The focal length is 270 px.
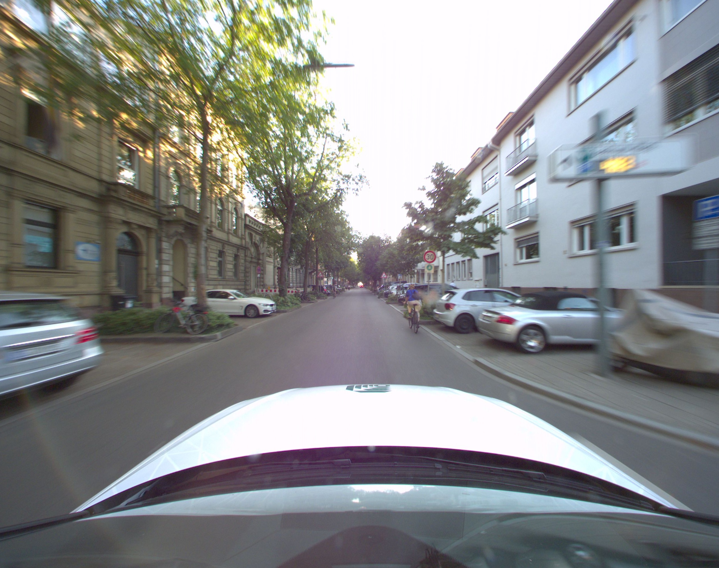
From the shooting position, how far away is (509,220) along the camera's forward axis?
15.6 metres

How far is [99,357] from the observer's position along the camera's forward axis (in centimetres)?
414

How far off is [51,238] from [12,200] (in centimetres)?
171

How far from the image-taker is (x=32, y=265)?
9099 millimetres

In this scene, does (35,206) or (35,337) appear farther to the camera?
(35,206)

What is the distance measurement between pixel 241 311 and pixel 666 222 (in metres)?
16.0

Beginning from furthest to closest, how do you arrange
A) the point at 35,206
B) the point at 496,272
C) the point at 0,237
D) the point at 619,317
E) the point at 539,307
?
the point at 496,272, the point at 35,206, the point at 0,237, the point at 539,307, the point at 619,317

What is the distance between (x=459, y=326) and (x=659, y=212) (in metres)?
6.92

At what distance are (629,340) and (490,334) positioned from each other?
2609 mm

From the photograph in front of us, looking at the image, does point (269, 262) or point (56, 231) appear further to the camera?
point (269, 262)

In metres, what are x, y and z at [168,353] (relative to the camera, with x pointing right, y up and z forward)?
(-4.65, -1.67, 6.38)

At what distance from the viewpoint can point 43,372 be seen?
3406 mm

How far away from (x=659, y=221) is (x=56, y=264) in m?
20.6

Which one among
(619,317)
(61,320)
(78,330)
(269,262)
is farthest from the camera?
(269,262)

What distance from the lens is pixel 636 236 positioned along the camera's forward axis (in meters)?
8.80

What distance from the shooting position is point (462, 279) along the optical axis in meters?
24.2

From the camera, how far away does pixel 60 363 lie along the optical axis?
3.63 metres

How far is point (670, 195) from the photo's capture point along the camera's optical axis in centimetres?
807

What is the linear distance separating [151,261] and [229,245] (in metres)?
8.44

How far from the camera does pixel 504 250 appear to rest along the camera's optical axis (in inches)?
664

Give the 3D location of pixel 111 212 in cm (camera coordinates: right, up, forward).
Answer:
(-1065, 289, 1132)

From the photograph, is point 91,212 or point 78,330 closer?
point 78,330

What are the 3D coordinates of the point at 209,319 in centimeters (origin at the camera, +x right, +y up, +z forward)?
(-480, -112, 831)
